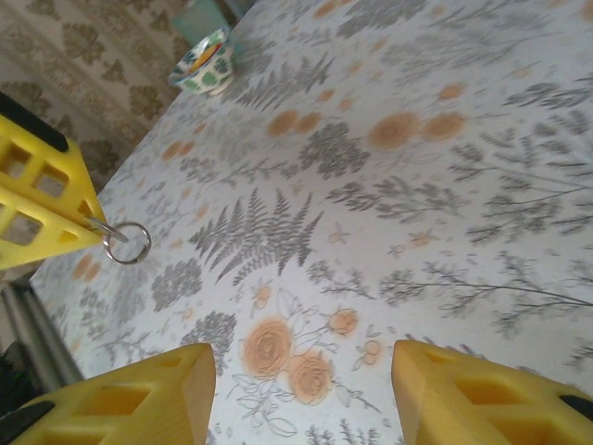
What's the depth to the spot at pixel x=155, y=64? In millimeters, please. A rough figure will do. Reply in plain English.
=> The z-distance from the camera to the spot at pixel x=155, y=64 is 717 millimeters.
Of the spot at pixel x=557, y=29 and the spot at pixel x=473, y=382, which is a longer way from the camera? Reply in plain English.
=> Depth comparison of the spot at pixel x=557, y=29 and the spot at pixel x=473, y=382: the farther is the spot at pixel x=557, y=29.
Say which is more distant from the camera: the spot at pixel x=443, y=245 or the spot at pixel x=349, y=162. Reply in plain English.
=> Of the spot at pixel x=443, y=245 and the spot at pixel x=349, y=162, the one with the larger depth is the spot at pixel x=349, y=162.
Tell me how far it is between the spot at pixel x=155, y=64 and the spot at pixel x=349, y=162. In millimeters, please. A rough figure will do. Reply in plain English.
=> The spot at pixel x=155, y=64 and the spot at pixel x=349, y=162 are 591 millimeters apart.
Range to the spot at pixel x=441, y=69? In millimeters, please. A rough figure will do. Reply in plain English.
=> The spot at pixel x=441, y=69 is at a depth of 307 millimeters.
What's the camera depth reading for the spot at pixel x=274, y=211? In millimeters, please. A rough figure will do. Reply in plain English.
=> The depth of the spot at pixel x=274, y=211 is 322 millimeters.
How far apart, point to point, are the spot at pixel x=473, y=382 and the spot at pixel x=274, y=211? In millimeters, please. A rough figure will do. Reply in plain English.
=> Going straight from the spot at pixel x=473, y=382 to the spot at pixel x=274, y=211 covers 260 millimeters.
